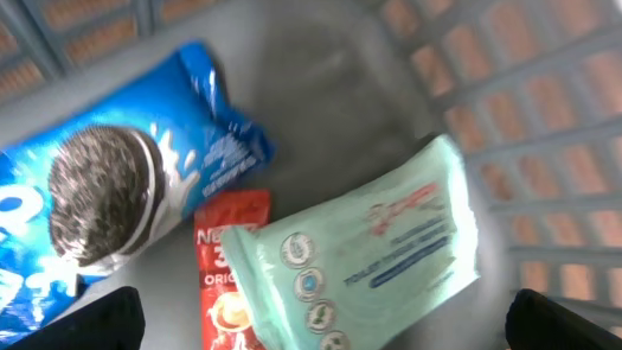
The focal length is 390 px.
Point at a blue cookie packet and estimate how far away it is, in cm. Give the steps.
Pixel: (57, 210)
Edges: (25, 140), (113, 270)
Size in the image = √((113 − 25)² + (270 − 140)²) = 157 px
Physical size ≈ 5.3 cm
Depth = focal length × physical size / size in the image = 390 × 5.3 / 157 = 13.2 cm
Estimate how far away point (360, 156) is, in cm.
19.7
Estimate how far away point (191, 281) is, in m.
0.158
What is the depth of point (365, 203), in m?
0.170
